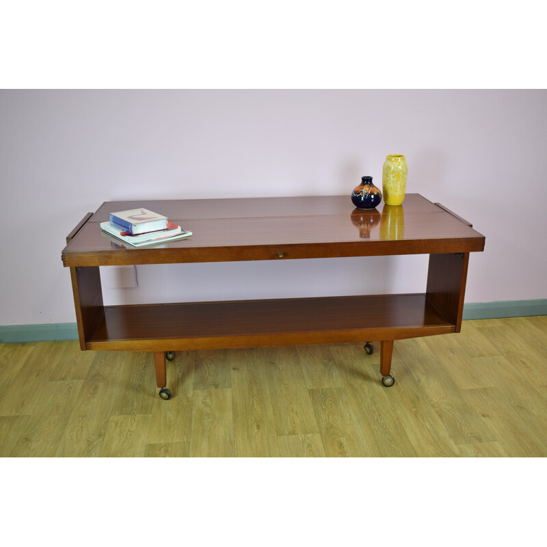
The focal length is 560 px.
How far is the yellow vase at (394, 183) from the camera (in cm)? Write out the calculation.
Opposite edges: (394, 154), (394, 206)
Actual size ≈ 21.7 cm
Size in the image = 206 - 154 = 52 px
Depth = focal length * actual size / size in the image = 560 * 21.7 / 52 = 233.7 cm
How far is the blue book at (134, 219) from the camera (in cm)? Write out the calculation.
Opposite edges: (115, 225), (166, 217)
Actual size ≈ 19.0 cm
Size in the image = sqrt((166 - 115)^2 + (225 - 217)^2) = 52 px
Depth = focal length * actual size / size in the image = 560 * 19.0 / 52 = 204.6 cm
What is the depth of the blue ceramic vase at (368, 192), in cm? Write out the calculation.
Opposite edges: (366, 175), (366, 209)
Actual size ≈ 14.0 cm
Size in the image = 209 - 175 = 34 px
Depth = focal length * actual size / size in the image = 560 * 14.0 / 34 = 230.6 cm
